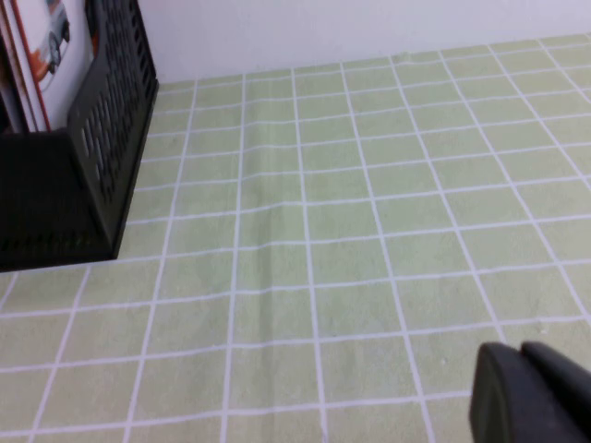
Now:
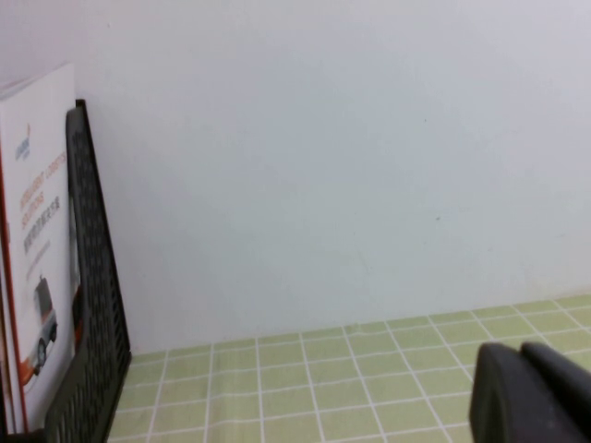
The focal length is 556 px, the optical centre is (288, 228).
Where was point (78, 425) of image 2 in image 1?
[106, 136]
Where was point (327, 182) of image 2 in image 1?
out of view
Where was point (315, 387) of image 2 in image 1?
[356, 116]
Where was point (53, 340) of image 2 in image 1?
[66, 39]
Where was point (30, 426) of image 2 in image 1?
[52, 125]
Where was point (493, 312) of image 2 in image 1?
[564, 41]
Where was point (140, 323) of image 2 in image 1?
[165, 47]
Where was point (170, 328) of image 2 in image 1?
[197, 53]
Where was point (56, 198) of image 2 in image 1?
out of view
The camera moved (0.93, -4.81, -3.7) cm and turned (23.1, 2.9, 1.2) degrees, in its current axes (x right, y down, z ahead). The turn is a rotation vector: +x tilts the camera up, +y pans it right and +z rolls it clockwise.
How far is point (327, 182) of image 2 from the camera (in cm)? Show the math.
Same point in image 1: out of view, so can't triangulate
Depth ~ 55.8 cm
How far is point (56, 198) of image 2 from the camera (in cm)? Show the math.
Same point in image 1: out of view, so can't triangulate
Depth ~ 40.8 cm
